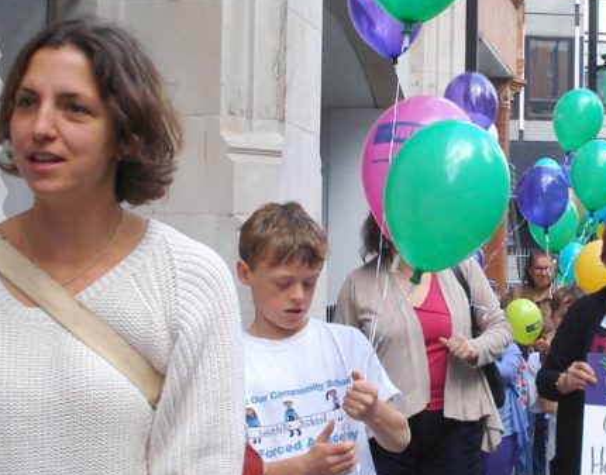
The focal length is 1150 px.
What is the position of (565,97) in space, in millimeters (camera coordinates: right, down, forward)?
(2595, -1379, 11311)

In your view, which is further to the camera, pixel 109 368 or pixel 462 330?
pixel 462 330

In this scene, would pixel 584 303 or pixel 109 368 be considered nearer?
pixel 109 368

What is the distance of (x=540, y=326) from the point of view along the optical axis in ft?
26.3

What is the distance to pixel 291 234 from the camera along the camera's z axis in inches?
133

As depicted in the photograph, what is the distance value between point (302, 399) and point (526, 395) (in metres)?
5.21

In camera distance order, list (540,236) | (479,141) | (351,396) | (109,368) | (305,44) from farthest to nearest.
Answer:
(540,236) > (305,44) > (479,141) > (351,396) > (109,368)

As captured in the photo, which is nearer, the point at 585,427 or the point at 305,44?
the point at 585,427

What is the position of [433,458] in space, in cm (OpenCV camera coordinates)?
(55, 94, 487)

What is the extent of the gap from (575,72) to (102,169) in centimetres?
4821

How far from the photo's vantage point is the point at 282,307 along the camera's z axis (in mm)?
3395

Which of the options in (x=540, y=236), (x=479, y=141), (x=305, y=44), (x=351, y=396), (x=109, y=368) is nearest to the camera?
(x=109, y=368)

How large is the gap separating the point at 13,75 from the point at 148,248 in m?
0.39

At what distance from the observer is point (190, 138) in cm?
606

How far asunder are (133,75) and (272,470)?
145cm

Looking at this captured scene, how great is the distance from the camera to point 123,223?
2070 millimetres

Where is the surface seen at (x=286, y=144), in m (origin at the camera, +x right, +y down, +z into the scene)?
(-0.09, -0.50, 6.26)

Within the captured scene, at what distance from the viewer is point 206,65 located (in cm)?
603

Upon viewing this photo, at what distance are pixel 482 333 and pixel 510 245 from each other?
1899 cm

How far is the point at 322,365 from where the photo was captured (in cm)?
343

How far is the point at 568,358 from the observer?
4.60 meters

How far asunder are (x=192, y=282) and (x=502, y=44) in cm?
1661

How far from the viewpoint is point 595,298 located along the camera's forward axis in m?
4.60
